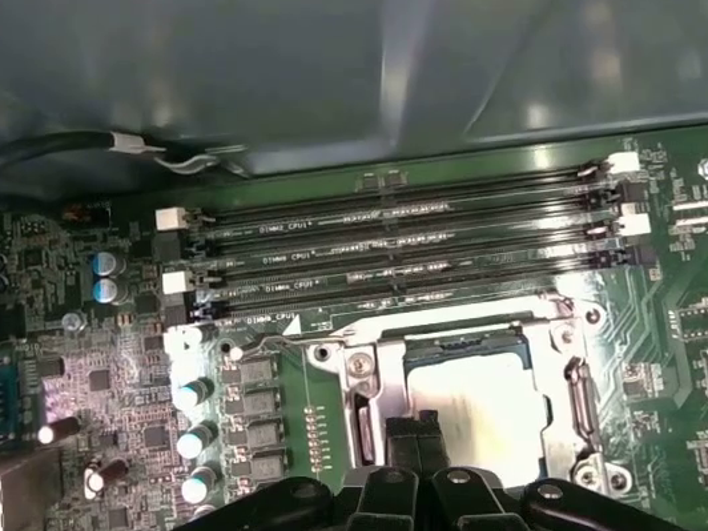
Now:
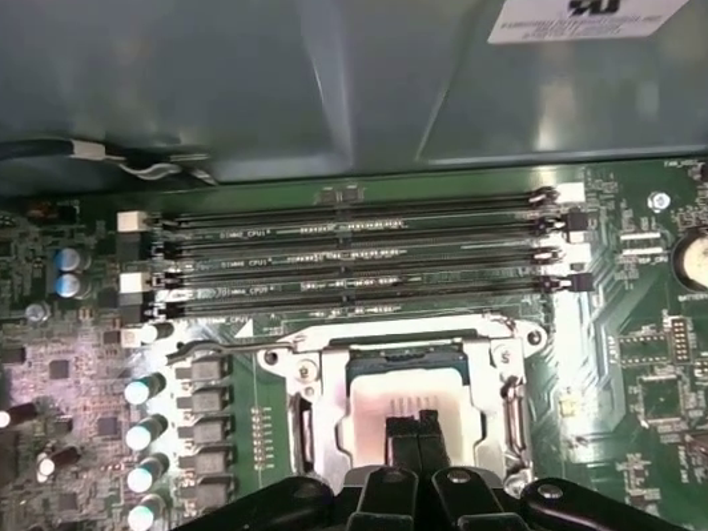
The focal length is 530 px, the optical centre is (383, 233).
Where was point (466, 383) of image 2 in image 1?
[528, 368]
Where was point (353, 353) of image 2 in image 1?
[407, 343]
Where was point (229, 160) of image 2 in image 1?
[264, 151]
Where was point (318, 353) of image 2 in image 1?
[372, 346]
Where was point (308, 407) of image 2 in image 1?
[364, 403]
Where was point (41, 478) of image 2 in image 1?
[90, 495]
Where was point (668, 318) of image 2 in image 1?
out of view
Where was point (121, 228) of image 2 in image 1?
[161, 226]
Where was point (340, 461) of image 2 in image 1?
hidden
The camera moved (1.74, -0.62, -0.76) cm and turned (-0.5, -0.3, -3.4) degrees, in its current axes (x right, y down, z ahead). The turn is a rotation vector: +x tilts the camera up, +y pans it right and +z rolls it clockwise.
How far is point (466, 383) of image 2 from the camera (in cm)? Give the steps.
In image 1: (528, 368)
Lens distortion: small
Without the rotation = (528, 368) rotated by (0.5, 0.3, 3.4) degrees = (523, 372)
Parallax in x = 523 - 466 = 57 px
Pixels from centre = 523 - 383 = 140 px
Depth = (focal length * move right - pixels from centre * move ahead) / parallax = (530 * 1.74 - 140 * (-0.76)) / 57 = (922.2 - (-106.4)) / 57 = 1028.6 / 57 = 18.0 cm
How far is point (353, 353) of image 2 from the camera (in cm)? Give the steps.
In image 1: (407, 343)
Lens distortion: small
Without the rotation = (407, 343) rotated by (0.5, 0.3, 3.4) degrees = (403, 340)
Parallax in x = 403 - 353 = 50 px
Pixels from centre = 403 - 383 = 20 px
Depth = (focal length * move right - pixels from centre * move ahead) / parallax = (530 * 1.74 - 20 * (-0.76)) / 50 = (922.2 - (-15.2)) / 50 = 937.4 / 50 = 18.7 cm
